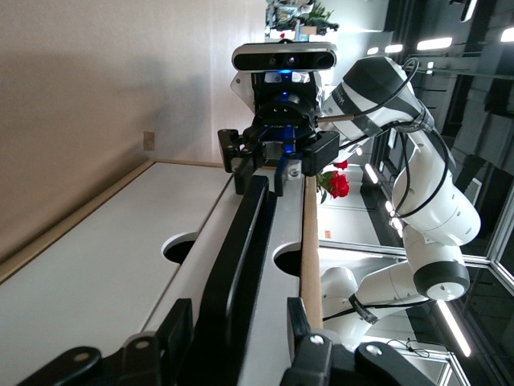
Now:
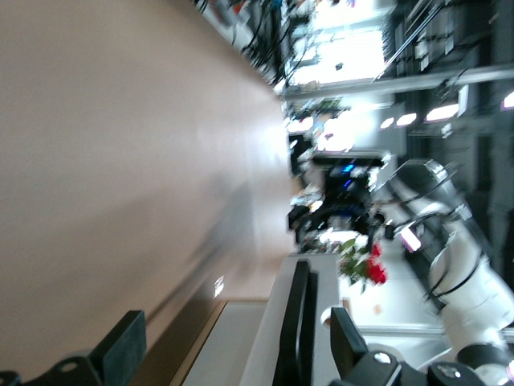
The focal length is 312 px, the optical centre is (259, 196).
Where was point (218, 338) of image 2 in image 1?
[133, 194]
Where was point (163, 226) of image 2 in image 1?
out of view
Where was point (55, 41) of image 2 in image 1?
out of view
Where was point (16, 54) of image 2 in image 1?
out of view
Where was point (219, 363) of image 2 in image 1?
[124, 219]
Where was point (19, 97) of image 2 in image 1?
out of view
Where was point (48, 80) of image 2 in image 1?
out of view
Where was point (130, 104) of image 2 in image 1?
out of view
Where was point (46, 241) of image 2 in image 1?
out of view
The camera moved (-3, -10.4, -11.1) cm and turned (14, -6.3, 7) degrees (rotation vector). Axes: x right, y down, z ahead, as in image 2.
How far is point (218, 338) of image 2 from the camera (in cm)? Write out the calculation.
In image 1: (133, 194)
Lens distortion: small
With the camera's turn undone = (133, 194) rotated by (-14, 6.3, -7) degrees = (173, 284)
Disparity in y = 284 - 338 = -54 px
Pixels from centre = 284 - 196 = 88 px
Depth = (focal length * move down - pixels from centre * move ahead) / disparity = (312 * (-10.4) - 88 * (-11.1)) / (-54) = (-3244.8 - (-976.8)) / (-54) = -2268 / (-54) = 42.0 cm
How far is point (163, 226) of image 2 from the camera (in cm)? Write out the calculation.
In image 1: out of view, so can't triangulate
Depth by eye: about 35.4 cm
